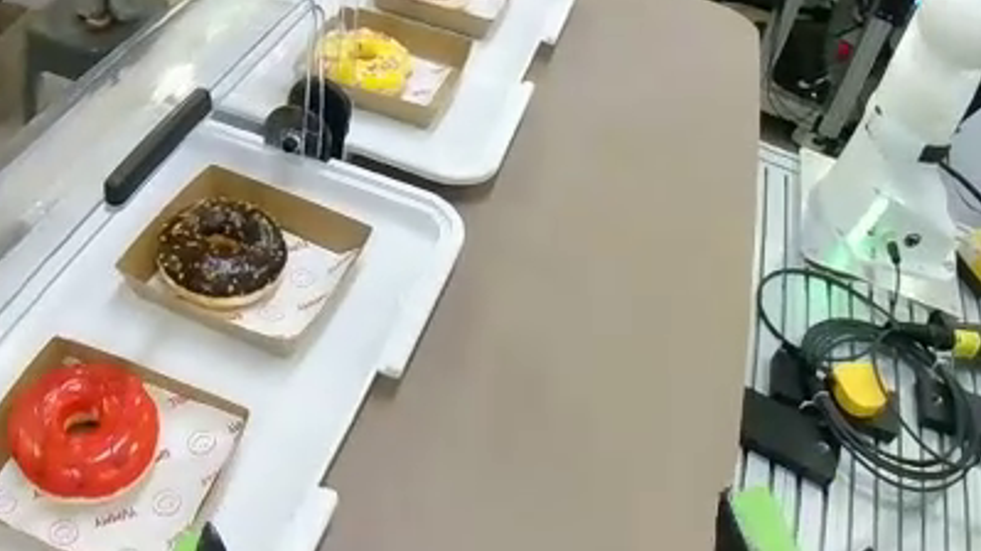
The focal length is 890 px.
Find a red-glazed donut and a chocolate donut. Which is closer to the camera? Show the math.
Red-glazed donut: at (87, 421), depth ≈ 51.5 cm
Chocolate donut: at (217, 249), depth ≈ 61.8 cm
Compare the depths: 51.5 < 61.8
Closer: red-glazed donut
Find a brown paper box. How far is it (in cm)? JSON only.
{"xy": [328, 229], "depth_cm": 66.6}
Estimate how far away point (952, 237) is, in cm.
95.3
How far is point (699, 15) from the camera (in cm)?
106.2
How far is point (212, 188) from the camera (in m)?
0.674
